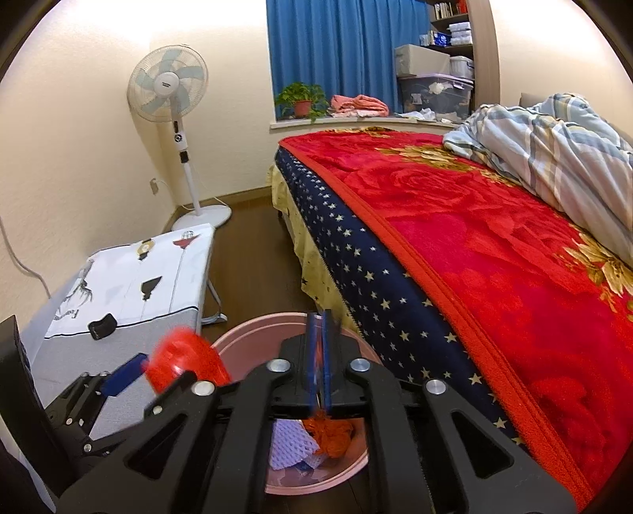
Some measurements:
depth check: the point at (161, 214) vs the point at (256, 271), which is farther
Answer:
the point at (161, 214)
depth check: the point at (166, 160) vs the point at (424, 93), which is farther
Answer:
the point at (424, 93)
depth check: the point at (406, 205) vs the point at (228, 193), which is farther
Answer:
the point at (228, 193)
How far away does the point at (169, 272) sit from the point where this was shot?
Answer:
0.44 m
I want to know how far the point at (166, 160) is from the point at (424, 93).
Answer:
2.13 m
